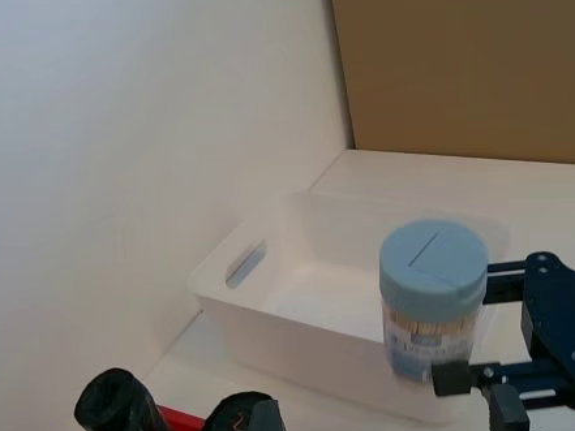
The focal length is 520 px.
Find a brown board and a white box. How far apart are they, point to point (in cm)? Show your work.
Brown board: at (514, 47), depth ≈ 75.3 cm
White box: at (288, 287), depth ≈ 66.1 cm
Difference across the image ≈ 46.8 cm
Depth difference = 75.3 − 66.1 = 9.2 cm
Distance = √(difference across the image² + depth difference²) = √(46.8² + 9.2²) = 47.7 cm
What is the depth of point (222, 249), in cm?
57.3
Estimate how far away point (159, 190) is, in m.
0.569
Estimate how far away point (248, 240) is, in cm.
60.2
